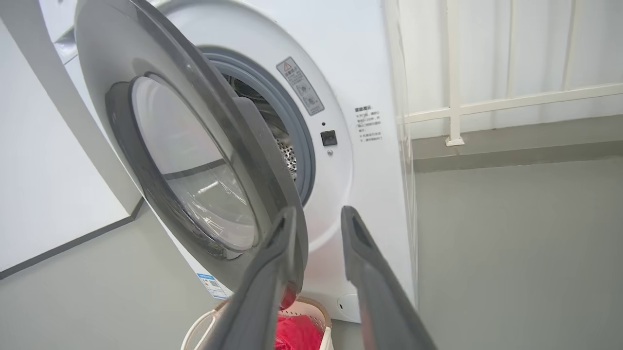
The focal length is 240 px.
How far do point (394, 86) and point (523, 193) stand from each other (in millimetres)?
776

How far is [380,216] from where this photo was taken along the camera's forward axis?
1.119 feet

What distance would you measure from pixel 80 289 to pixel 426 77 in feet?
5.30

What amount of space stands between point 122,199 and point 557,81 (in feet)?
7.02

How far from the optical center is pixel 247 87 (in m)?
0.33

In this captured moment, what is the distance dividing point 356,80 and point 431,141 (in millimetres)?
883

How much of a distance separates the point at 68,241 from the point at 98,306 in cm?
85.4

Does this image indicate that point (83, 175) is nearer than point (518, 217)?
No

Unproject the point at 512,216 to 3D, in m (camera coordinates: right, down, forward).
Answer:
(0.582, 0.109, 0.674)

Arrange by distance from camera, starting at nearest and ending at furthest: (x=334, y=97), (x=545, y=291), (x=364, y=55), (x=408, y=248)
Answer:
(x=364, y=55) → (x=334, y=97) → (x=408, y=248) → (x=545, y=291)

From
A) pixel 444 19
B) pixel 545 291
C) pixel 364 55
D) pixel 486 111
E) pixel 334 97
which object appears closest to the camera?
pixel 364 55

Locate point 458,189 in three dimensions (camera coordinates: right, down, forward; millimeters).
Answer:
(530, 41, 850)

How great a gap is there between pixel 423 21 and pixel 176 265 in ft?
4.14

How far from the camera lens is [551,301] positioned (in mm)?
447

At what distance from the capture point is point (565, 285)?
465 mm

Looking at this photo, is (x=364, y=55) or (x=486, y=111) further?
(x=486, y=111)

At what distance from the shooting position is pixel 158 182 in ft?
1.50

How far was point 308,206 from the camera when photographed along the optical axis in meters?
0.40

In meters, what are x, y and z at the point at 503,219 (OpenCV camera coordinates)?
(0.550, 0.120, 0.671)

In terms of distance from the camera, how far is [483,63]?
33.07 inches

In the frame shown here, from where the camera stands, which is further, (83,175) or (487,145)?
(83,175)

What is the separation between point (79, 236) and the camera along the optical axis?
133.0 cm

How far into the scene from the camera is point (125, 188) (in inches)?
56.66
